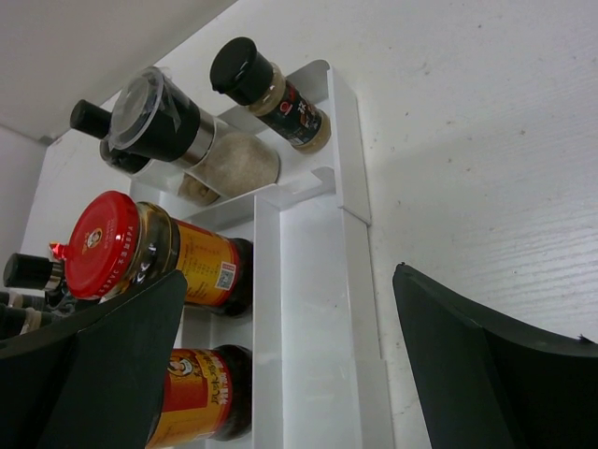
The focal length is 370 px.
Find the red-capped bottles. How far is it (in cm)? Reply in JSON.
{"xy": [122, 247], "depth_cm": 19.9}
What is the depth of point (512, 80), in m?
0.241
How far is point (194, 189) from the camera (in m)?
0.363
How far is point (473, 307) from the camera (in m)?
0.096
